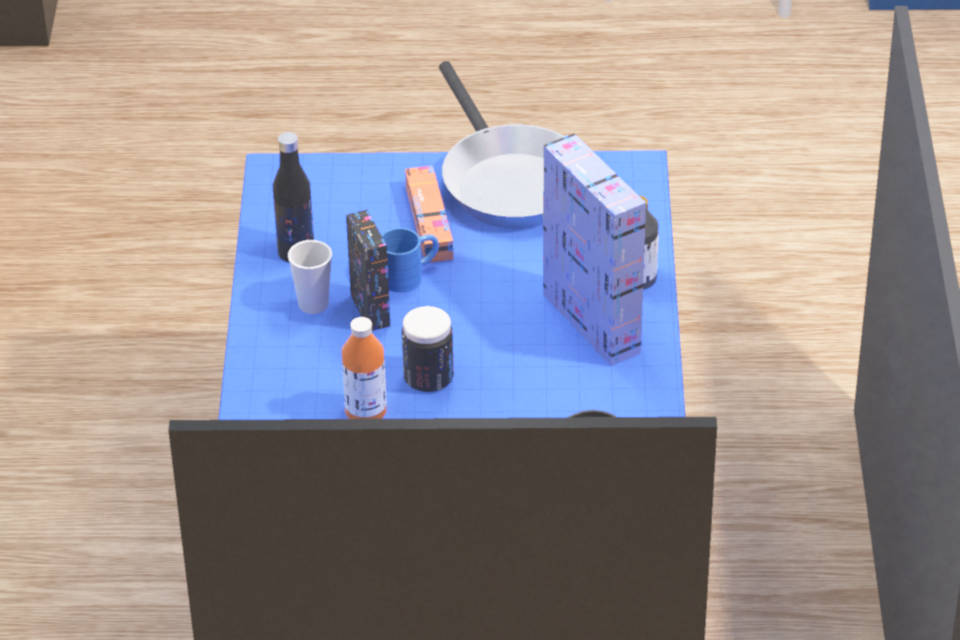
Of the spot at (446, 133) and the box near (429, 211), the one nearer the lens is the box near (429, 211).
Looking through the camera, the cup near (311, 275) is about 438cm away.
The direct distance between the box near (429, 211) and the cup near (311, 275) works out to 28cm.
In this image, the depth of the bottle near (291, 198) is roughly 444cm.
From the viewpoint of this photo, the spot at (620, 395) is 429cm away.
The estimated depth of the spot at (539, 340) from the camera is 439cm.
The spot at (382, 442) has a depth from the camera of 375cm.
